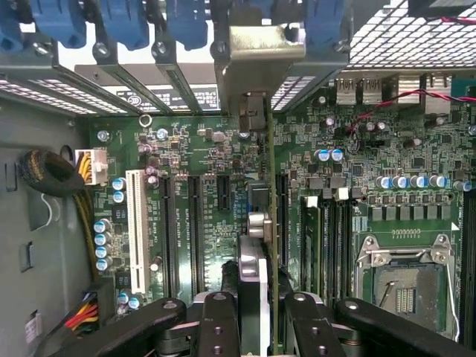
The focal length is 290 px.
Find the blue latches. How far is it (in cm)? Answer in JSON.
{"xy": [186, 18], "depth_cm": 8.8}
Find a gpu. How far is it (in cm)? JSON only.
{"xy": [256, 261], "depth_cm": 12.2}
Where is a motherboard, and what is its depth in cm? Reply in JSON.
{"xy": [201, 171], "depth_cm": 21.1}
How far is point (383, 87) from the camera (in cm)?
19.7
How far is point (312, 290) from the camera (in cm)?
21.6
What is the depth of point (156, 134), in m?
0.209
